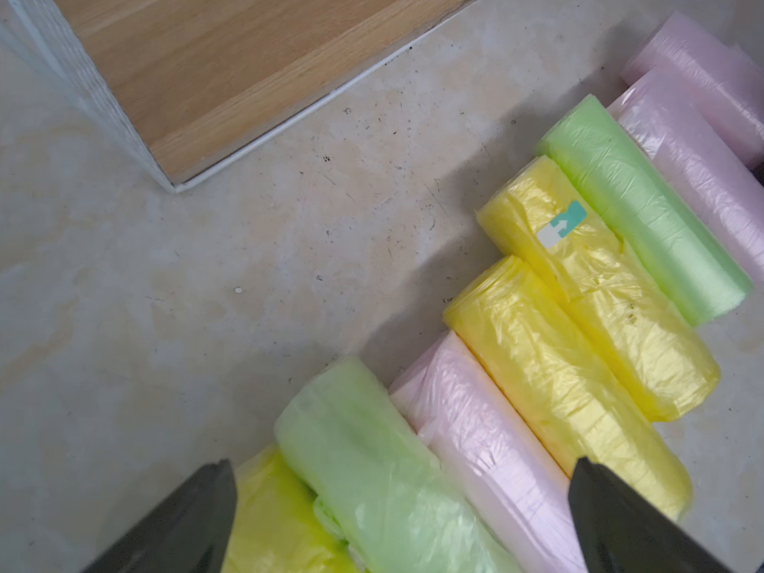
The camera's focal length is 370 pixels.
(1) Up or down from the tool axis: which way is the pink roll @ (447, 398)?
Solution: down
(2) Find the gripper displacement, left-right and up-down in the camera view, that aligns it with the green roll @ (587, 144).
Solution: 4.0 in right and 2.1 in up
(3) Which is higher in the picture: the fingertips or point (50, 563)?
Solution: the fingertips
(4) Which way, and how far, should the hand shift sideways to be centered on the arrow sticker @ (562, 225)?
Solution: 3.3 in right
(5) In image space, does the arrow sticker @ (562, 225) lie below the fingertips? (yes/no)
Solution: no
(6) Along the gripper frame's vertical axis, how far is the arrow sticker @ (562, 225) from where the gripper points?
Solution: 0.8 in up
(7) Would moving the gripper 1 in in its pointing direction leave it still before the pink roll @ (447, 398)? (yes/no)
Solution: yes
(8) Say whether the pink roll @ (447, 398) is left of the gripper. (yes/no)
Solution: no
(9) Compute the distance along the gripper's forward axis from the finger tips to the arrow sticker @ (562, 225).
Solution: about 4.3 in
